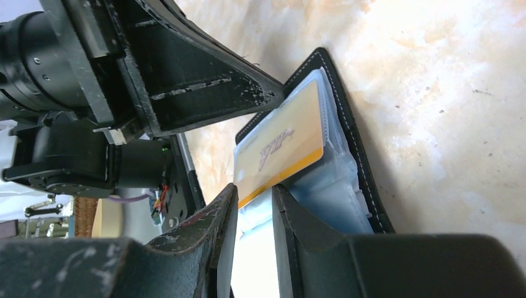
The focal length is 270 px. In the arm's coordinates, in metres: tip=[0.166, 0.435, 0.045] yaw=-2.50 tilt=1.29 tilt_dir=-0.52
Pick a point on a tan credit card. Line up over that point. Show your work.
Tan credit card: at (280, 148)
Going straight down, the gripper lands at: (261, 188)
Offset right in the image ≈ 0.010 m
Offset up in the image ≈ 0.022 m
Image right, in the arm's axes = (cos(yaw), sin(yaw)) = (cos(-2.50), sin(-2.50)) = (-0.801, -0.598)
Image up, in the arm's axes = (-sin(yaw), cos(yaw)) = (0.598, -0.801)
Move = offset right * image right + offset up * image up = 0.010 * (-0.801, -0.598) + 0.022 * (0.598, -0.801) = (0.005, -0.024) m
Goal = tip + move = (0.166, 0.435) + (0.005, -0.024) = (0.171, 0.411) m
Length of the move = sqrt(0.005^2 + (-0.024)^2) = 0.025 m
Lined up before the move (within 0.02 m)? 0.025 >= 0.02, so no
